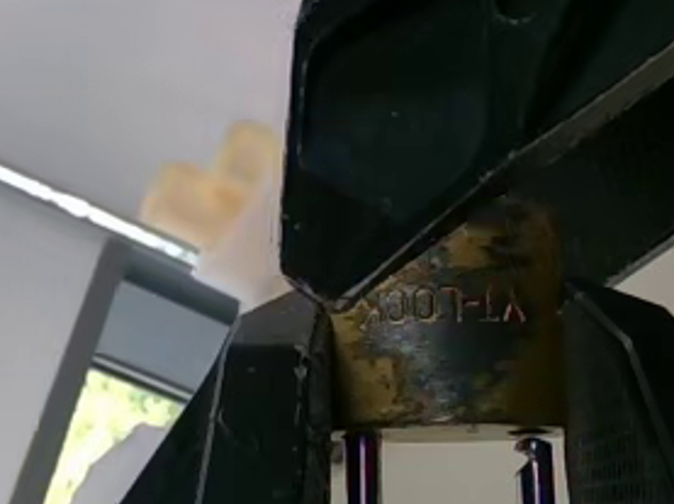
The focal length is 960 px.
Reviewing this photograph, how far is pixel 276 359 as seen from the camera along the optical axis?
7.9 cm

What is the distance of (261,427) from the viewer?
0.234 feet

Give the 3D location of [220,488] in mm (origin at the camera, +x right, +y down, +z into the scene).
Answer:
(-8, 16, 66)

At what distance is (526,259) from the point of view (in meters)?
0.093

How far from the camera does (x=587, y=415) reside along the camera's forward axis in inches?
3.32

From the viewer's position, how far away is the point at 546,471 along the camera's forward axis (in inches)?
3.71

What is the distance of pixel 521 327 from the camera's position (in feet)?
0.297

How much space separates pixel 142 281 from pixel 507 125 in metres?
0.936

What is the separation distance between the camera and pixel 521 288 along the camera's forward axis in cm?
9.2

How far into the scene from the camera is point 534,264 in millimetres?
93

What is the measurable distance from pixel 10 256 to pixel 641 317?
903 mm

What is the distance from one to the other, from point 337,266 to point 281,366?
16 mm

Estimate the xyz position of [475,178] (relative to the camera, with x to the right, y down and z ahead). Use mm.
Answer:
(11, -6, 78)

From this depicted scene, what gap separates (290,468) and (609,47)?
0.037 m

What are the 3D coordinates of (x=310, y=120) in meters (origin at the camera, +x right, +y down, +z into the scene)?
(-0.002, -0.012, 0.086)

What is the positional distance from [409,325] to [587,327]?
0.016 meters

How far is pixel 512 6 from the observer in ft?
0.219
